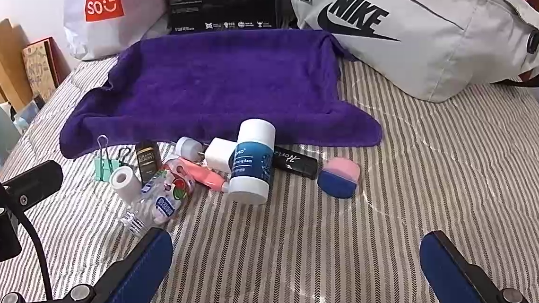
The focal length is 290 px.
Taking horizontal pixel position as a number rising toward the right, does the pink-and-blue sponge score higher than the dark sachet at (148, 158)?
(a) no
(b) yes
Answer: (b) yes
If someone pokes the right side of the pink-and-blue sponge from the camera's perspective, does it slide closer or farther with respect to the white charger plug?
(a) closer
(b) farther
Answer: (a) closer
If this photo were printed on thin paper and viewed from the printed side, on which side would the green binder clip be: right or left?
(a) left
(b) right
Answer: (a) left
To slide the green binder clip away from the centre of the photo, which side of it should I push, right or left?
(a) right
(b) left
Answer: (a) right
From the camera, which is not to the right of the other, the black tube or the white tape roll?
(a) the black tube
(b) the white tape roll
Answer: (b) the white tape roll
